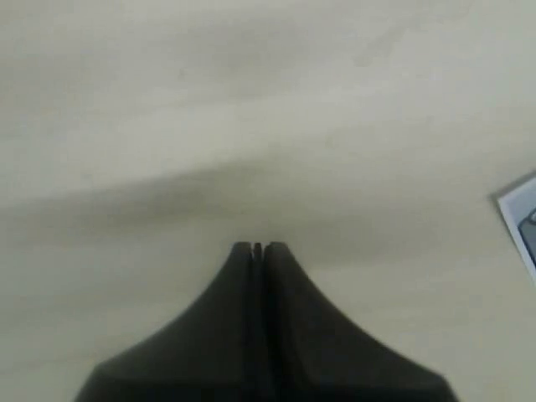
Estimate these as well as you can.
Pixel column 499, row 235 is 0.0 cm above the table.
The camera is 18.9 cm above the table.
